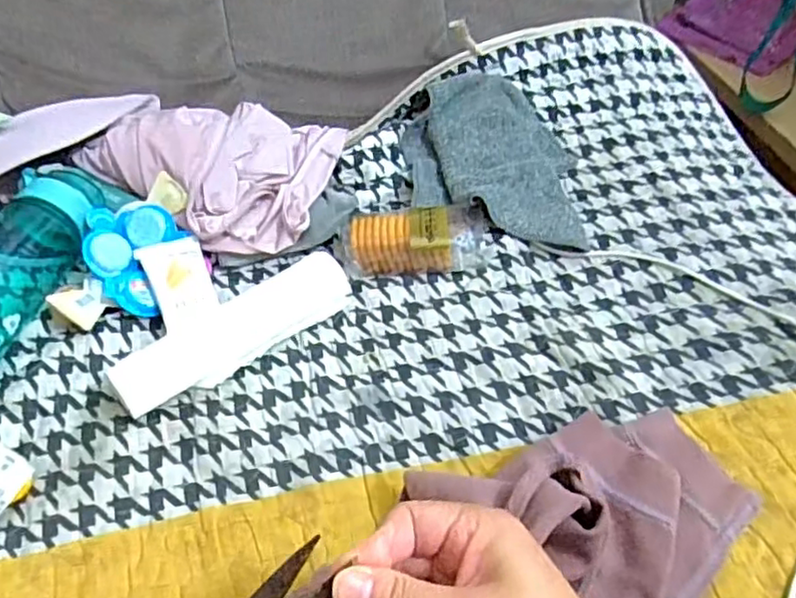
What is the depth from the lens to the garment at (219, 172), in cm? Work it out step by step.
Opposite edges: (73, 154), (309, 223)
True size across the line of sight ≈ 22.7 cm
Apparent size = √((309 - 73)² + (223 - 154)²) = 246 px
Focal length ≈ 650 px
Distance = focal length × true size / apparent size = 650 × 22.7 / 246 = 60.0 cm
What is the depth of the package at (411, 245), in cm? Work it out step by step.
Opposite edges: (336, 245), (485, 236)
True size across the line of sight ≈ 13.0 cm
Apparent size = √((485 - 336)² + (245 - 236)²) = 149 px
Distance = focal length × true size / apparent size = 650 × 13.0 / 149 = 56.7 cm
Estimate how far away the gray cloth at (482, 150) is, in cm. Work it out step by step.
Opposite edges: (404, 160), (573, 160)
True size across the line of sight ≈ 16.0 cm
Apparent size = 573 - 404 = 169 px
Distance = focal length × true size / apparent size = 650 × 16.0 / 169 = 61.5 cm
